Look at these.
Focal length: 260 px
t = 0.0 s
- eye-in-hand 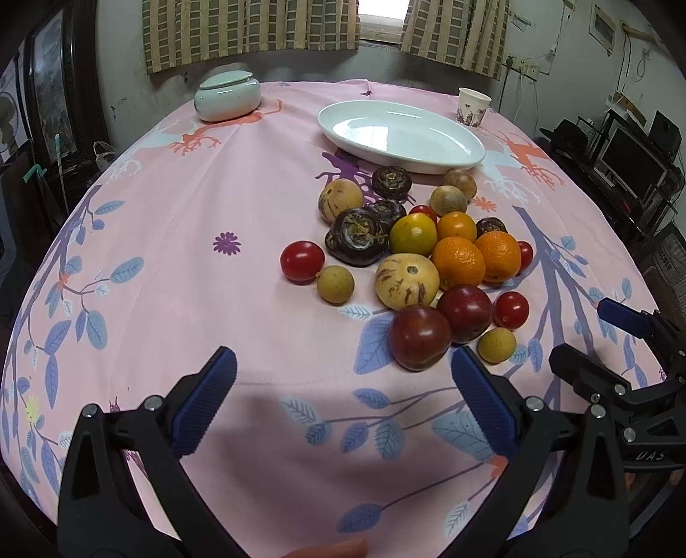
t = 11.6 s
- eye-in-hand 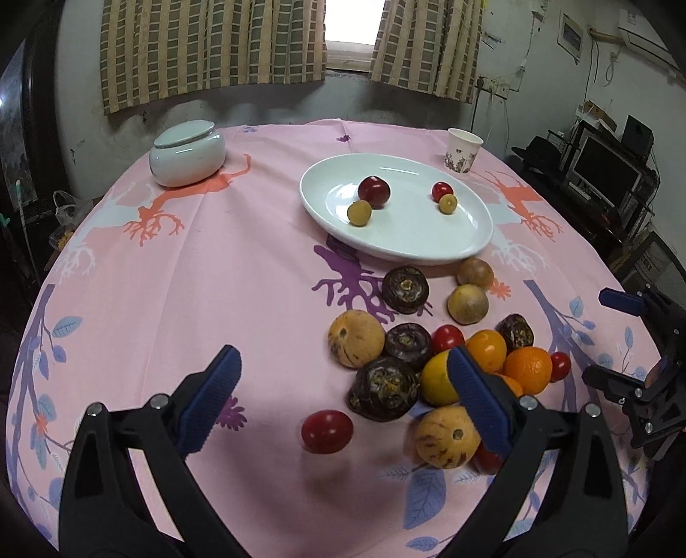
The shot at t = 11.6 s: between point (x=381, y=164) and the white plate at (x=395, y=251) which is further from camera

Point (x=381, y=164)

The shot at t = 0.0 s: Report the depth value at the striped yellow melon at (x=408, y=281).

16.8 cm

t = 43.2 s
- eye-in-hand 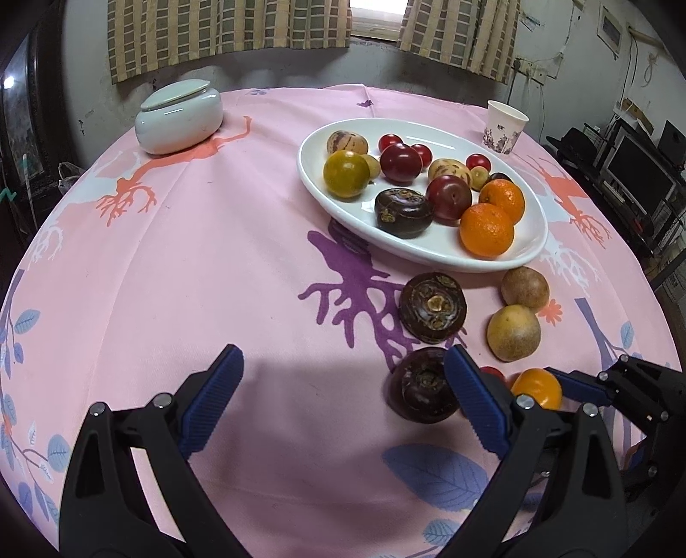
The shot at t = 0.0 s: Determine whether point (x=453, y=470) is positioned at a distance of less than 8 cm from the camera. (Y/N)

N

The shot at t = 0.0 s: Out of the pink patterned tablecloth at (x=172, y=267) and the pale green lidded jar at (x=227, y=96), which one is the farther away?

The pale green lidded jar

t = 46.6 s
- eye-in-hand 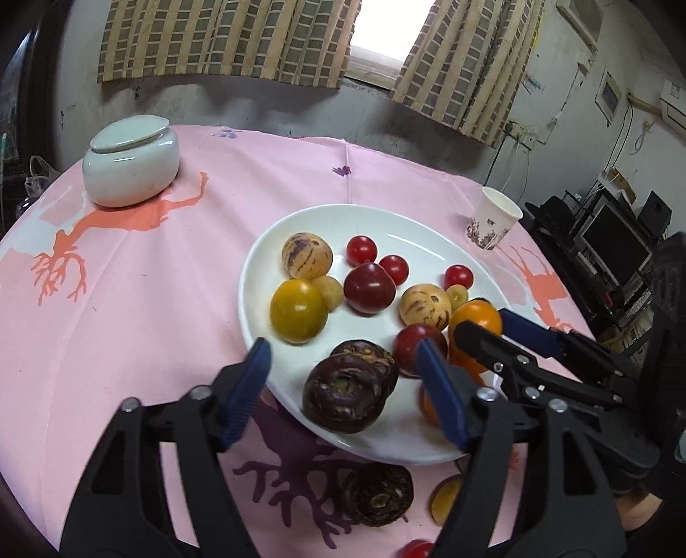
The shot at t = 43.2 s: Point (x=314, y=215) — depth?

21.7 cm

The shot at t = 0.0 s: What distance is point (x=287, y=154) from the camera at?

31.2 cm

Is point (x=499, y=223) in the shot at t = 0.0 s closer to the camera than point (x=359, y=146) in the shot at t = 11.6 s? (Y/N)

Y

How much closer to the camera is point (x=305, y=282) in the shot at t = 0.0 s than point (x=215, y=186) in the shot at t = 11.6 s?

15.3 cm

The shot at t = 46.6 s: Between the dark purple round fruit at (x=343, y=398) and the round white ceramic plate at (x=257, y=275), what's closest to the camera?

The dark purple round fruit

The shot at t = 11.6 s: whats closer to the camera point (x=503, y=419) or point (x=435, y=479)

Point (x=503, y=419)

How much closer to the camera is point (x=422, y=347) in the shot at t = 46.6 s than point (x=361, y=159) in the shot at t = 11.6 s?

28.9 cm

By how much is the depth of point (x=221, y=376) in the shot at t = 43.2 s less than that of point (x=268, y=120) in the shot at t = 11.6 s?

81.8 cm

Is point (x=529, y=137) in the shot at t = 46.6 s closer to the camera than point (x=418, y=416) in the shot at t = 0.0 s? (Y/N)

N

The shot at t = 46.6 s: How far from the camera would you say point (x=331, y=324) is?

19.9 cm

